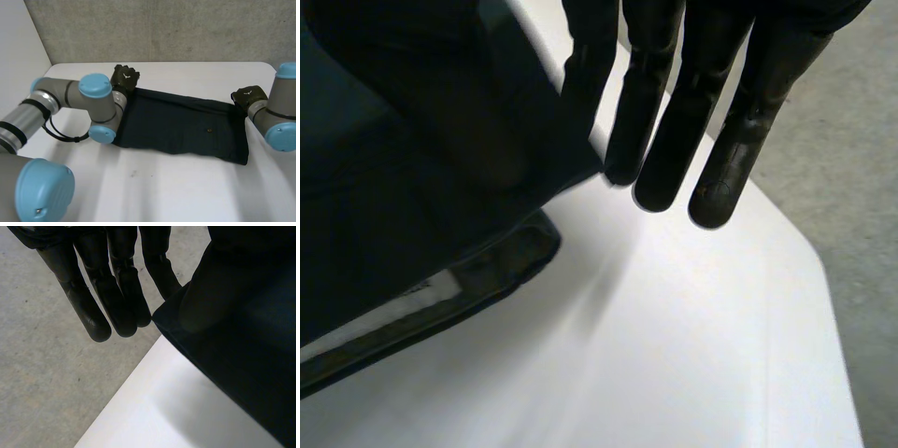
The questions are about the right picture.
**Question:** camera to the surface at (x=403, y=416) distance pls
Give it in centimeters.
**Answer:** 11.6 cm.

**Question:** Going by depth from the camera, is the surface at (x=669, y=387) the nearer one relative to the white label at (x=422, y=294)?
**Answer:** No.

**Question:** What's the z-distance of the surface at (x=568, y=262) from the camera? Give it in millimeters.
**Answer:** 207 mm.

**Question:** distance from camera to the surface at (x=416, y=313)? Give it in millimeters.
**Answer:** 137 mm.

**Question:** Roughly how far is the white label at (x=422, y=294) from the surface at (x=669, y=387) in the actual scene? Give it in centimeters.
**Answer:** 13.7 cm.

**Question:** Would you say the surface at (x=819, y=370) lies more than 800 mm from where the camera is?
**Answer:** No.

